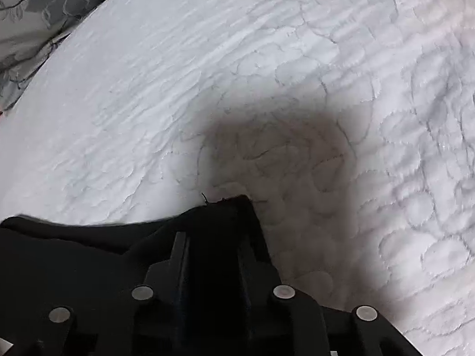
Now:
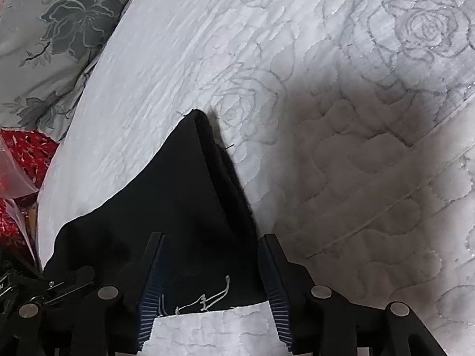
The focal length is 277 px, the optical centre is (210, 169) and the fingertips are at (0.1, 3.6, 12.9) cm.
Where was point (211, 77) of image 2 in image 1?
[245, 101]
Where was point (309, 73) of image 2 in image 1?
[386, 145]
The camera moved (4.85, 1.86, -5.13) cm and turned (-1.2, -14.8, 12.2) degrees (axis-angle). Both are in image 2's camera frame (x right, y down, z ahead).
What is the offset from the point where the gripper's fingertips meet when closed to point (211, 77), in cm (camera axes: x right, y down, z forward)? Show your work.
Same point in image 1: (245, 101)
Lens distortion: small
Without the rotation = (245, 101) rotated by (1.2, 14.8, -12.2) degrees = (304, 76)
Parallax in x = 304 - 211 = 93 px
Pixels from centre = 304 - 210 = 94 px
Depth = (focal length * move right - pixels from centre * move ahead) / parallax = (277 * 4.85 - 94 * (-5.13)) / 93 = (1343.45 - (-482.22)) / 93 = 1825.67 / 93 = 19.6 cm
Right of the camera: about 0.1 cm
Down from the camera: about -6.8 cm
Offset = (right, down, depth) - fingertips = (0.1, -6.8, 19.6) - (0.1, 3.6, 12.9) = (0.0, -10.4, 6.7) cm
Between the fingers? no
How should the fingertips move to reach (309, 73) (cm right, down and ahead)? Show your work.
Same point in image 1: (386, 145)
Lens distortion: too large to triangulate
Estimated depth: about 13.3 cm
Right of the camera: about 5.2 cm
Down from the camera: about -5.1 cm
Offset = (right, down, depth) - fingertips = (5.2, -5.1, 13.3) - (0.1, 3.6, 12.9) = (5.1, -8.7, 0.4) cm
Between the fingers? no
